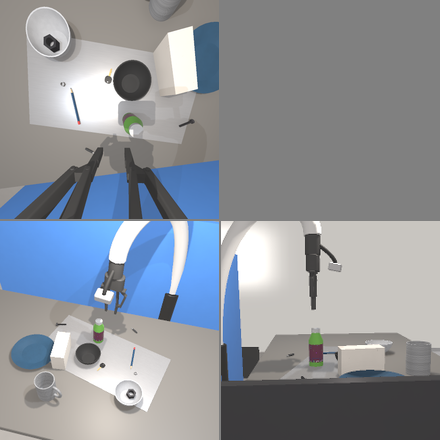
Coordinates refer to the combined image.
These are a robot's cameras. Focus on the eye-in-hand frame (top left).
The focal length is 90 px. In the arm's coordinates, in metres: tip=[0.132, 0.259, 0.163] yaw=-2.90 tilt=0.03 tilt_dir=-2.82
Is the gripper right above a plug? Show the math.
Plug: at (89, 150)
Going straight down, the gripper lands at: (116, 122)
Offset right in the picture ~ -0.093 m
Offset up in the picture ~ -0.102 m
Picture right, in the arm's axes = (cos(yaw), sin(yaw)) = (cos(-2.90), sin(-2.90)) = (-0.971, -0.239)
Picture up, in the arm's axes = (-sin(yaw), cos(yaw)) = (0.239, -0.971)
Move = offset right * picture right + offset up * picture up = -0.093 * (-0.971, -0.239) + (-0.102) * (0.239, -0.971) = (0.066, 0.121) m
New position = tip + move = (0.132, 0.259) + (0.066, 0.121) = (0.198, 0.380) m
Distance to move = sqrt(0.066**2 + 0.121**2) = 0.138 m
Lined up (within 0.02 m)? 0.138 >= 0.02, so no
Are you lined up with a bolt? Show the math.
Bolt: at (188, 122)
Going straight down, the gripper lands at: (116, 122)
Offset right in the picture ~ 0.243 m
Offset up in the picture ~ 0.005 m
Picture right, in the arm's axes = (cos(yaw), sin(yaw)) = (cos(-2.90), sin(-2.90)) = (-0.971, -0.239)
Picture up, in the arm's axes = (-sin(yaw), cos(yaw)) = (0.239, -0.971)
Move = offset right * picture right + offset up * picture up = 0.243 * (-0.971, -0.239) + 0.005 * (0.239, -0.971) = (-0.235, -0.063) m
New position = tip + move = (0.132, 0.259) + (-0.235, -0.063) = (-0.103, 0.196) m
Distance to move = sqrt((-0.235)**2 + (-0.063)**2) = 0.243 m
Lined up (within 0.02 m)? 0.243 >= 0.02, so no
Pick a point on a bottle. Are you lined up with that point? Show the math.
Bottle: at (134, 127)
Going straight down, the gripper lands at: (116, 122)
Offset right in the picture ~ 0.041 m
Offset up in the picture ~ 0.020 m, ignoring height (the point only appears below the landing spot because of the viewpoint)
Picture right, in the arm's axes = (cos(yaw), sin(yaw)) = (cos(-2.90), sin(-2.90)) = (-0.971, -0.239)
Picture up, in the arm's axes = (-sin(yaw), cos(yaw)) = (0.239, -0.971)
Move = offset right * picture right + offset up * picture up = 0.041 * (-0.971, -0.239) + 0.020 * (0.239, -0.971) = (-0.035, -0.029) m
New position = tip + move = (0.132, 0.259) + (-0.035, -0.029) = (0.097, 0.230) m
Distance to move = sqrt((-0.035)**2 + (-0.029)**2) = 0.045 m
Lined up (within 0.02 m)? 0.045 >= 0.02, so no
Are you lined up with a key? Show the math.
Key: at (108, 78)
Going straight down, the gripper lands at: (116, 122)
Offset right in the picture ~ -0.023 m
Offset up in the picture ~ 0.144 m
Picture right, in the arm's axes = (cos(yaw), sin(yaw)) = (cos(-2.90), sin(-2.90)) = (-0.971, -0.239)
Picture up, in the arm's axes = (-sin(yaw), cos(yaw)) = (0.239, -0.971)
Move = offset right * picture right + offset up * picture up = -0.023 * (-0.971, -0.239) + 0.144 * (0.239, -0.971) = (0.057, -0.134) m
New position = tip + move = (0.132, 0.259) + (0.057, -0.134) = (0.189, 0.125) m
Distance to move = sqrt(0.057**2 + (-0.134)**2) = 0.146 m
Lined up (within 0.02 m)? 0.146 >= 0.02, so no
